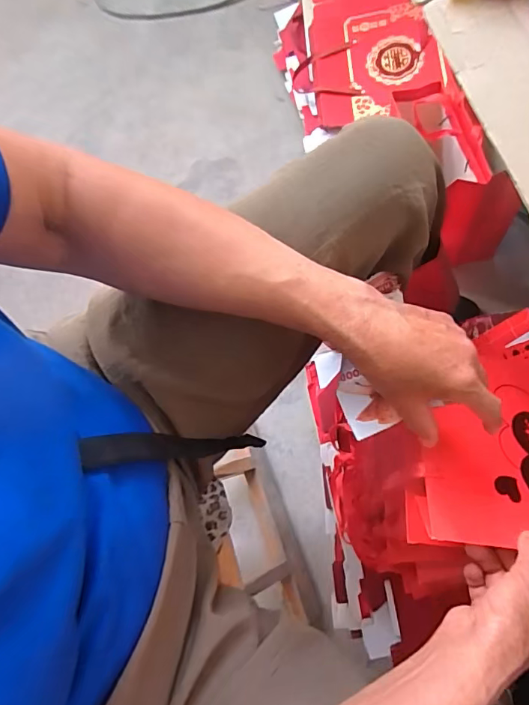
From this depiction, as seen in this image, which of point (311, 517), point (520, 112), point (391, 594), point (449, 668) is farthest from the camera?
point (311, 517)

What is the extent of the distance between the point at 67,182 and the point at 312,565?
0.620m

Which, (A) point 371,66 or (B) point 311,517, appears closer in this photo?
(B) point 311,517

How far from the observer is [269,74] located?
955 millimetres

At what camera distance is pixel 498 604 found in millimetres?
291

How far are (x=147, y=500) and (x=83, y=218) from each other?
0.184m

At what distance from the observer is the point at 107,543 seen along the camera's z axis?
0.286 meters

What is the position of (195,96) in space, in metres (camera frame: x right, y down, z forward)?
(-0.135, -0.558, 1.005)

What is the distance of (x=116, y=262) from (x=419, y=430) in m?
0.248

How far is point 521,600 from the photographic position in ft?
0.948

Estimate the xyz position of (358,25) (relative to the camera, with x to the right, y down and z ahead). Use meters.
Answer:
(0.195, -0.659, 0.864)

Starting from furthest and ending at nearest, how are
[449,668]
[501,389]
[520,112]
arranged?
[501,389]
[520,112]
[449,668]

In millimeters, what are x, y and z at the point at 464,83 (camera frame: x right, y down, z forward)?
(174, -234, 357)

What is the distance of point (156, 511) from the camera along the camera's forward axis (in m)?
0.327

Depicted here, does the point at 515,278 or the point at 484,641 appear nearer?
the point at 484,641

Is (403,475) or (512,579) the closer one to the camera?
(512,579)

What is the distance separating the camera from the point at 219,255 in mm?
300

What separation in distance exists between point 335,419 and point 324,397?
0.116 feet

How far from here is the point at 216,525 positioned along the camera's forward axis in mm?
448

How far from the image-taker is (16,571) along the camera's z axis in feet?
0.715

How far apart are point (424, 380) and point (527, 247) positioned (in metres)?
0.625

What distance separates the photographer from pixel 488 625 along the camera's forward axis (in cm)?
28.3

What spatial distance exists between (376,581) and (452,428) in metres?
0.276
